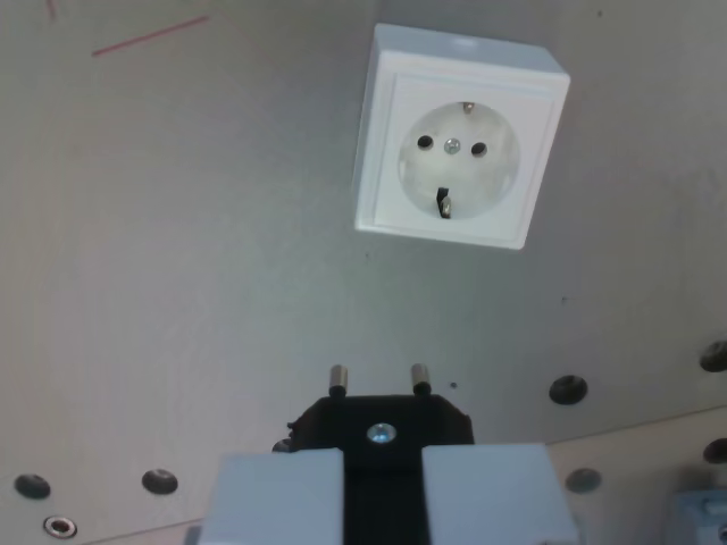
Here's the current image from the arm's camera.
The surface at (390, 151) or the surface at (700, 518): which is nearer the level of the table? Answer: surface at (700, 518)
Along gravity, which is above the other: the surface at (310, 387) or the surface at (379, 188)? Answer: surface at (379, 188)
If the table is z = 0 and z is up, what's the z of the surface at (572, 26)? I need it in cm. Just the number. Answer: 0.0
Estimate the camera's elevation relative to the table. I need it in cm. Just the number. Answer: 26.7
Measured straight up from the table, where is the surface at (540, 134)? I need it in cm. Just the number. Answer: 5.2
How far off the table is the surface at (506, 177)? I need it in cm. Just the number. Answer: 4.8
